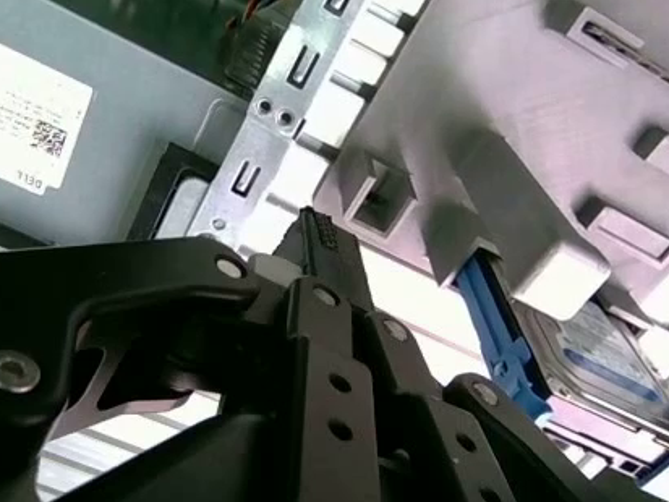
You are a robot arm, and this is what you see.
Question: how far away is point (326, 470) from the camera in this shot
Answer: 7.4 cm

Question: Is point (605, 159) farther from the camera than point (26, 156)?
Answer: Yes

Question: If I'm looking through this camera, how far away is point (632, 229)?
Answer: 38.8 cm

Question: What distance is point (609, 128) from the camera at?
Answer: 37.0 cm

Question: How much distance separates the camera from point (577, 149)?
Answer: 37.5 cm

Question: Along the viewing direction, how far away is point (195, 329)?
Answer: 10.9 cm

